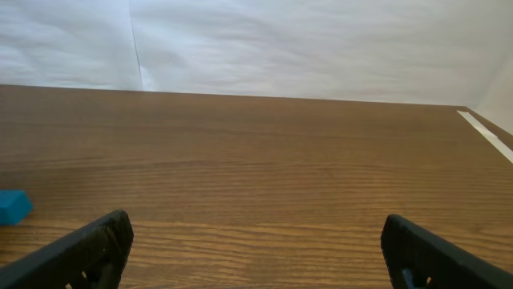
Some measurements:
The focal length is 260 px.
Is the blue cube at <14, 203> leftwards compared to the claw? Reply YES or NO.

YES.

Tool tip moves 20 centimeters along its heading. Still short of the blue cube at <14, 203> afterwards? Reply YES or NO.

NO.

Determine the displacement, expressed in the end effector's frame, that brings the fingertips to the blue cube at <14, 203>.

26.5 centimeters to the left, 11.4 centimeters down and 14.2 centimeters forward.

